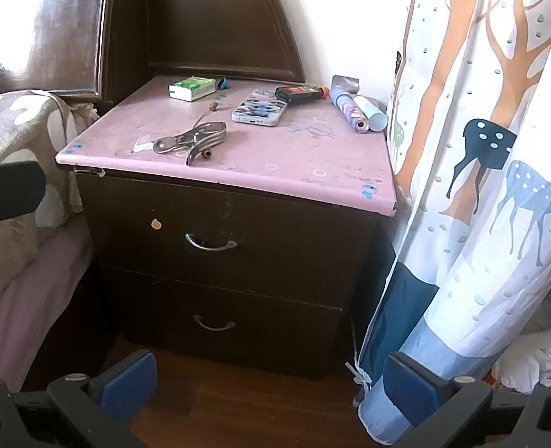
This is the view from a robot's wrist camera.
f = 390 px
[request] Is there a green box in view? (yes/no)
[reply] Yes.
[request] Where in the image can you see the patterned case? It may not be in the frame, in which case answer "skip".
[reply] (258,111)
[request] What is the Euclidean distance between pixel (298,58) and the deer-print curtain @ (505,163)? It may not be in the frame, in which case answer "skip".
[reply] Straight line: 510 mm.
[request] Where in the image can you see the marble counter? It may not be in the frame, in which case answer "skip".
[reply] skip
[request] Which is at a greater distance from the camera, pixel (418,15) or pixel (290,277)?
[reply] Pixel (290,277) lies farther out.
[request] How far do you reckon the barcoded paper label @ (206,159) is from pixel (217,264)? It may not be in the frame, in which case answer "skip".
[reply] skip
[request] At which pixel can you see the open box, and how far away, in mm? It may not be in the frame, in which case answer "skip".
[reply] skip
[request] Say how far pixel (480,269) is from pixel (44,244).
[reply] The distance is about 626 mm.
